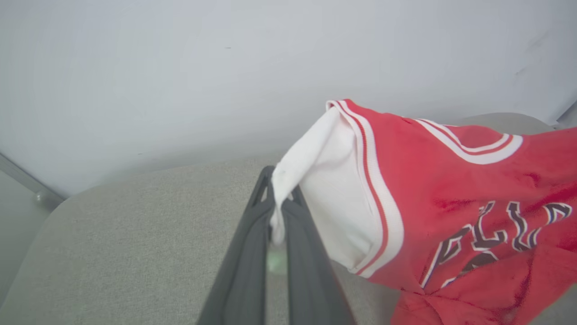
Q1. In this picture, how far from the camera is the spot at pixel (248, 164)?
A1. roughly 0.420m

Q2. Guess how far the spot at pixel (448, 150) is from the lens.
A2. roughly 0.213m

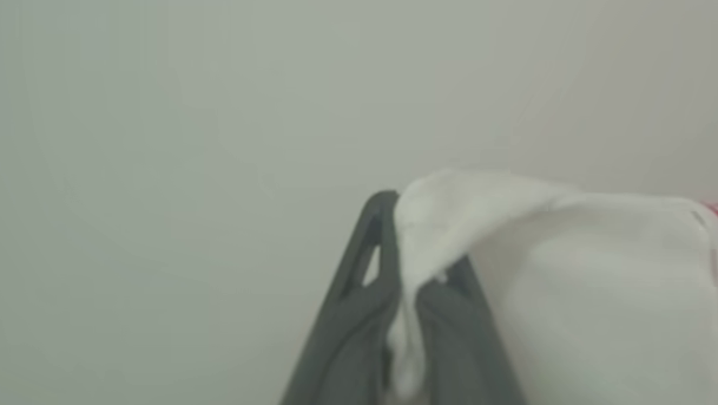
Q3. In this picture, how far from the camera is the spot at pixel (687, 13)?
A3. roughly 0.274m

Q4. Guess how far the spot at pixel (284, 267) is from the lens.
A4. roughly 0.315m

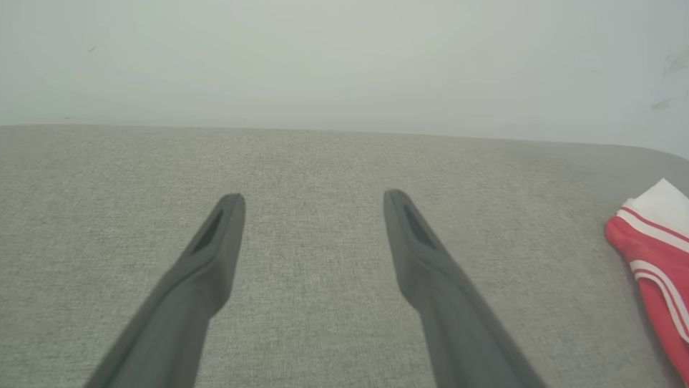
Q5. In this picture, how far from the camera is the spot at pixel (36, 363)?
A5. roughly 0.171m

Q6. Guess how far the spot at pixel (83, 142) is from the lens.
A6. roughly 0.356m

